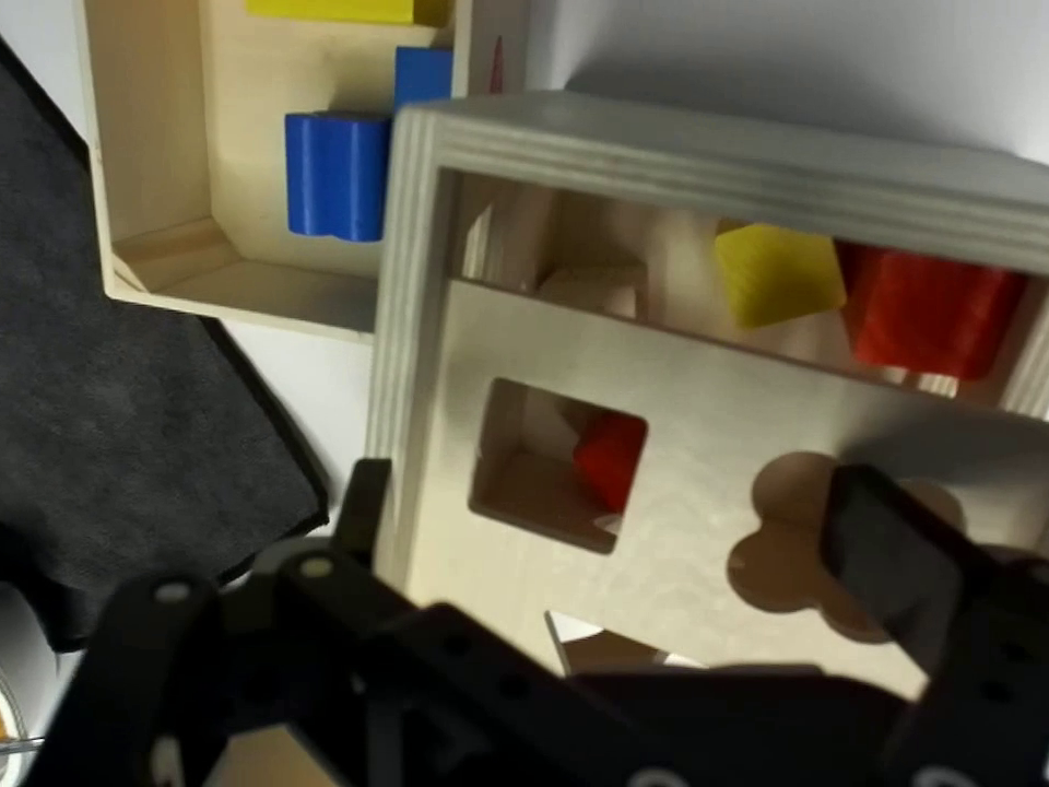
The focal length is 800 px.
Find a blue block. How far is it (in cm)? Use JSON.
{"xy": [338, 140], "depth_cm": 27.0}
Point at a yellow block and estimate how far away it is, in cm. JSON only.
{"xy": [779, 266], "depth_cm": 22.7}
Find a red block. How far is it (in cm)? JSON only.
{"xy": [930, 304], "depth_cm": 20.3}
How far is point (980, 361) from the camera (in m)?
0.203
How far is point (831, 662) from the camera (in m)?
0.168
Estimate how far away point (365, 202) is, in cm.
27.4
